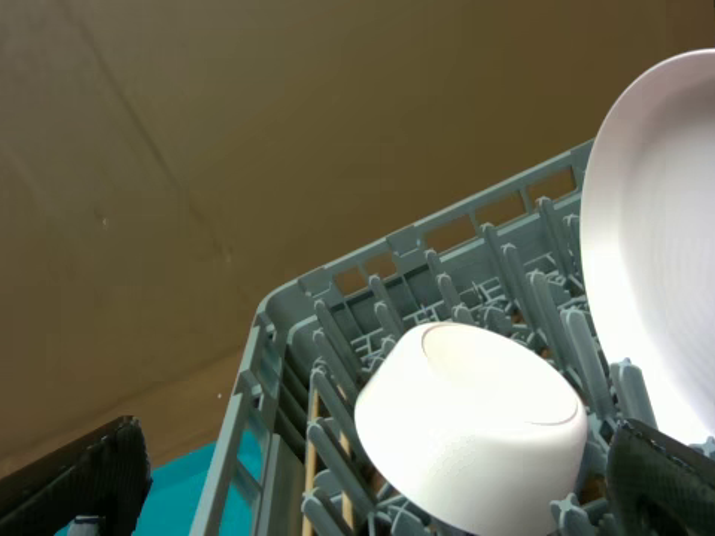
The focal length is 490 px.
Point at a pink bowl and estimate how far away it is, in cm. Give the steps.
Pixel: (469, 425)
Edge pixels: (379, 366), (570, 493)
Apparent size = sqrt((570 - 379)^2 + (493 - 366)^2) = 229 px
Real size: about 10.3 cm
Distance from the camera = focal length * real size / apparent size = 490 * 10.3 / 229 = 22.0 cm
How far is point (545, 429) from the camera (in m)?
0.207
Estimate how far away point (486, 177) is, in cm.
61.5
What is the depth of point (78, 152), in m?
0.542
